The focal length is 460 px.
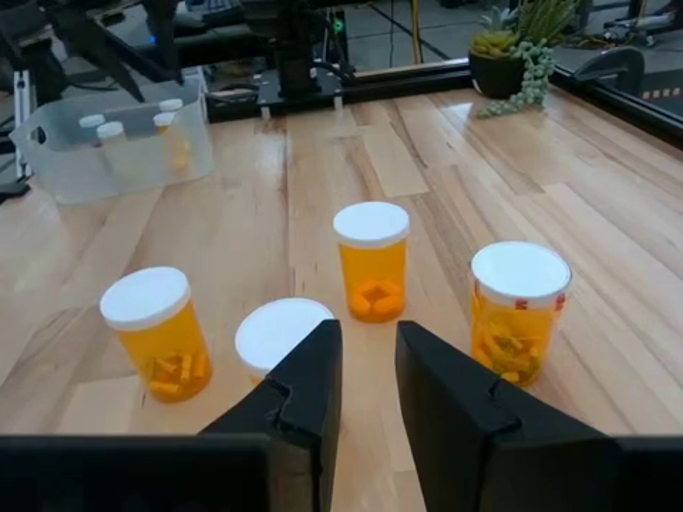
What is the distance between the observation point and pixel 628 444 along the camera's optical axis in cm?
3.8

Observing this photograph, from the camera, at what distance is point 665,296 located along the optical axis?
30.0 centimetres

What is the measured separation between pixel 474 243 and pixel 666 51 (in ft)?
15.796

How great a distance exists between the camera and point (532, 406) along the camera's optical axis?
6.7 centimetres

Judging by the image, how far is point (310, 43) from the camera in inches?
25.77

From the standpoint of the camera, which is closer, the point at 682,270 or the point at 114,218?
the point at 682,270

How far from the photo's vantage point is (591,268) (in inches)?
13.01

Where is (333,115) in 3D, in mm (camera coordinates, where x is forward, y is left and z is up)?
(667, 12, 202)

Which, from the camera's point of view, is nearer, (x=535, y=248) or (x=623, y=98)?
(x=535, y=248)

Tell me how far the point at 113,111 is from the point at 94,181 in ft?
0.434

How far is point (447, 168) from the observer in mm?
488

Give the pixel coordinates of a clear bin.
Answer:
[64, 164]

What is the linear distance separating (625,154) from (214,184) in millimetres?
434

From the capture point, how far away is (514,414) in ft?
0.210

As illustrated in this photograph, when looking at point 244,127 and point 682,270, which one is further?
point 244,127

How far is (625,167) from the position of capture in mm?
457

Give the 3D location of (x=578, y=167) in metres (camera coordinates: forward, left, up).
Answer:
(0.466, -0.236, 0.089)

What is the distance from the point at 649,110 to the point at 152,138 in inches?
21.70
